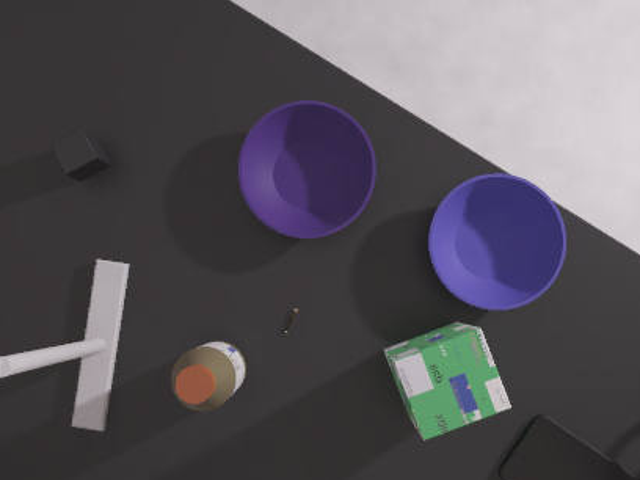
<question>Depth of the bowl @ (306,170) from the viewer (inches)? Leave out the unit.</question>
<answer>29.6</answer>
<question>What's the depth to the point at (502,185) (inches)? Leave out the unit.</question>
<answer>28.6</answer>
<question>the depth at the point at (170,353) (inches)? Leave out the unit.</question>
<answer>29.4</answer>
<question>I want the one farther from the camera, the point at (130,392) or the box @ (447,378).</question>
<answer>point at (130,392)</answer>
<question>From this vantage point, how far off is the point at (565,479) (inches)? Leave out the unit.</question>
<answer>28.5</answer>
